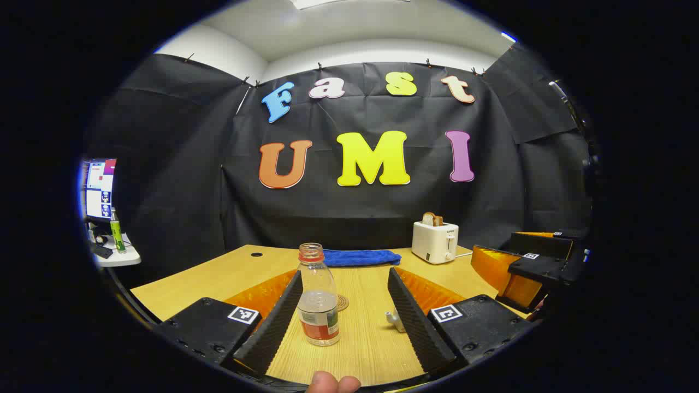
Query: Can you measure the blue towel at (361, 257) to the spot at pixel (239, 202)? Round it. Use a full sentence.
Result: In the real scene, the blue towel at (361, 257) and the spot at pixel (239, 202) are separated by 67 centimetres, point to point.
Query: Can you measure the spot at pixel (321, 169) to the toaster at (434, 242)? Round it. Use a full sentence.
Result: In the real scene, the spot at pixel (321, 169) and the toaster at (434, 242) are separated by 57 centimetres, point to point.
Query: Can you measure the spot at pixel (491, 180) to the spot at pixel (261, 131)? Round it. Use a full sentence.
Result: In the real scene, the spot at pixel (491, 180) and the spot at pixel (261, 131) are separated by 128 centimetres, point to point.
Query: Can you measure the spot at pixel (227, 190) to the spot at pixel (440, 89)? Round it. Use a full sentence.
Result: In the real scene, the spot at pixel (227, 190) and the spot at pixel (440, 89) are separated by 137 centimetres, point to point.
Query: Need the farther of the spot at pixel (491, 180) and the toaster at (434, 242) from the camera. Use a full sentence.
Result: Checking the spot at pixel (491, 180) against the toaster at (434, 242), the farther from the camera turns out to be the spot at pixel (491, 180).
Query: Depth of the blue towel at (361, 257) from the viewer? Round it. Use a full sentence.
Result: The z-distance from the camera to the blue towel at (361, 257) is 60 centimetres.
